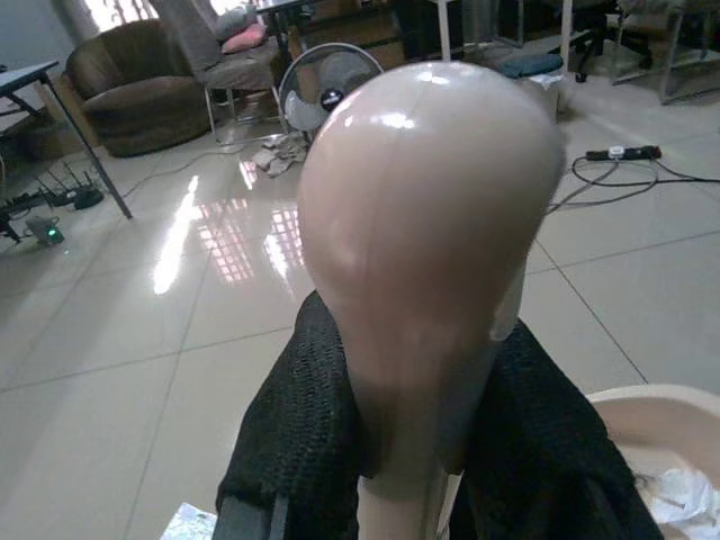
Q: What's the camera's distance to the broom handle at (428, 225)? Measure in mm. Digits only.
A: 56
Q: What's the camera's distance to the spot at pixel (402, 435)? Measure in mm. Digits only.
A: 66
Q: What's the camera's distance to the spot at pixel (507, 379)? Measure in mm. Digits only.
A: 65
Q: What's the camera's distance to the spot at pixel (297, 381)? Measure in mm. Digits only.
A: 63
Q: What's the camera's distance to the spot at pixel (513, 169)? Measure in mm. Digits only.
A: 56
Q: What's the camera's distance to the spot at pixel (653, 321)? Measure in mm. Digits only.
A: 948
